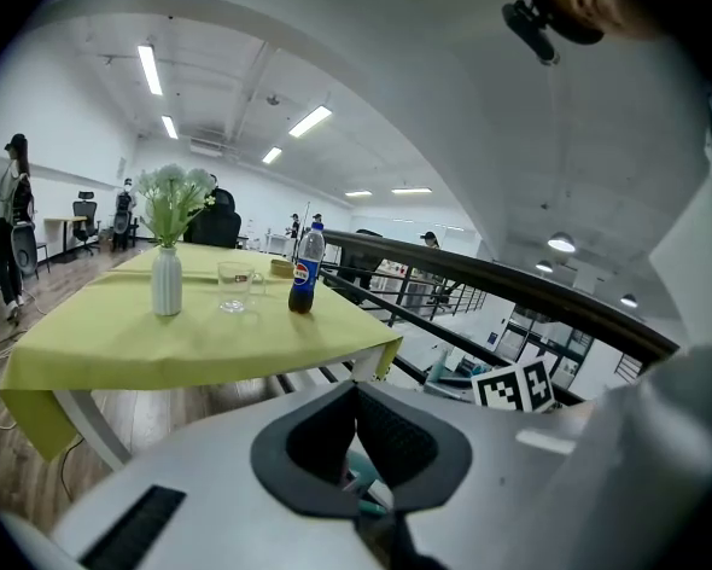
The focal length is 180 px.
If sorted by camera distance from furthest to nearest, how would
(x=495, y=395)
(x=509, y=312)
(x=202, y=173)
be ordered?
1. (x=509, y=312)
2. (x=202, y=173)
3. (x=495, y=395)

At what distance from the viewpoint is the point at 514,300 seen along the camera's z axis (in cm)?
38.0

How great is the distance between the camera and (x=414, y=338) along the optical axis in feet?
8.61

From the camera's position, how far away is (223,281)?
1.062 ft

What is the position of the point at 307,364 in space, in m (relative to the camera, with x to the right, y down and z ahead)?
(-0.086, 0.141, 0.300)

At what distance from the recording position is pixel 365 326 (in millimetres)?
490

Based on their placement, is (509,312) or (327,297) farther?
(509,312)

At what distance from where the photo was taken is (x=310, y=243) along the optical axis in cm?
42.1

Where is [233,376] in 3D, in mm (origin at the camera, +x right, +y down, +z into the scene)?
(-182, 135, 220)

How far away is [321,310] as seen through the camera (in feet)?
1.69

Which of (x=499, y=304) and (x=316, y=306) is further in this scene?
(x=499, y=304)

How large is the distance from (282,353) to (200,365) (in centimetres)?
12.9

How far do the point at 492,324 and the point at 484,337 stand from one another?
1.908 feet

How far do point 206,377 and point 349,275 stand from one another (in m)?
1.81

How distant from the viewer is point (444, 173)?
1.97 meters

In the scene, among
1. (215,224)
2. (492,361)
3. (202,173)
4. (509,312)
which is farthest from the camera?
(509,312)

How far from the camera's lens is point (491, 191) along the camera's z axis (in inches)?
93.71

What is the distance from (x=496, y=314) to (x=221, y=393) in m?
7.65

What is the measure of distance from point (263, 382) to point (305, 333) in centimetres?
97.9

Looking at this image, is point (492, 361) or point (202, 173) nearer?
point (202, 173)

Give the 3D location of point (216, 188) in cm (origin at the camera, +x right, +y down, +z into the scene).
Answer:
(-96.9, -68.6, 100.4)

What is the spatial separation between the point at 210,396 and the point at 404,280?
2053mm

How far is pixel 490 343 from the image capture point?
5.70 metres
